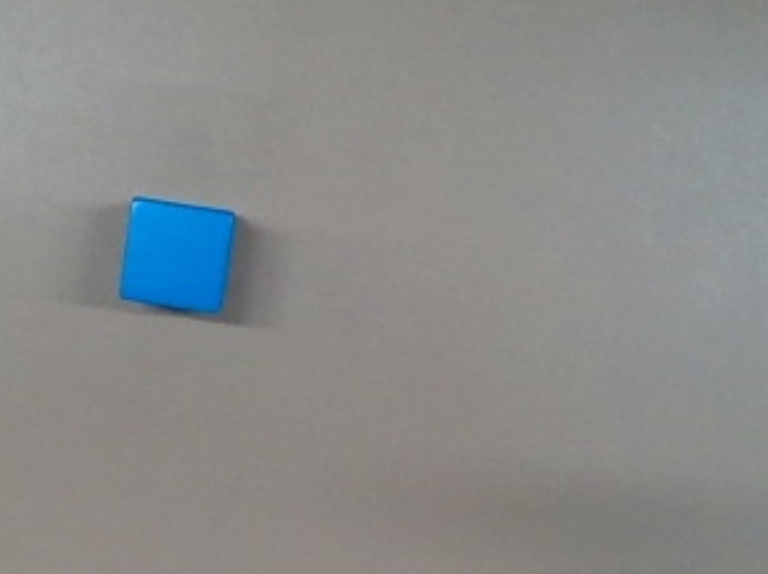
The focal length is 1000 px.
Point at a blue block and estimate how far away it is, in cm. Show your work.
Position in the image: (179, 244)
Endpoints: (127, 247), (229, 264)
Size in the image = √((229 - 127)² + (264 - 247)²) = 103 px
Physical size ≈ 4.9 cm
Distance from the camera = focal length · physical size / size in the image = 1000 · 4.9 / 103 = 47.6 cm
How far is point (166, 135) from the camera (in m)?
0.52
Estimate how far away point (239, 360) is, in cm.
53.9
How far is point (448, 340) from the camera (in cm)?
53.6
